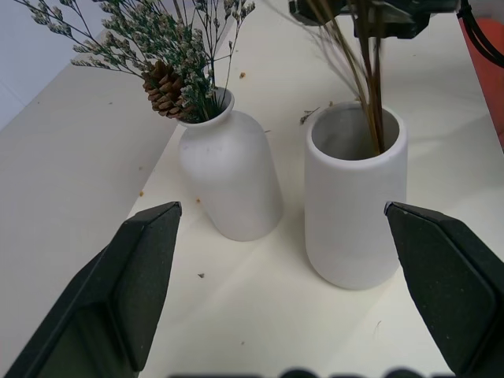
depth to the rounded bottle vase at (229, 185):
23.2 cm
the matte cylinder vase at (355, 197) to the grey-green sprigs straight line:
13.2 cm
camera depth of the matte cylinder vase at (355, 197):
17.5 cm
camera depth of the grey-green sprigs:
17.0 cm
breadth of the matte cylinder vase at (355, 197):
6.0 cm
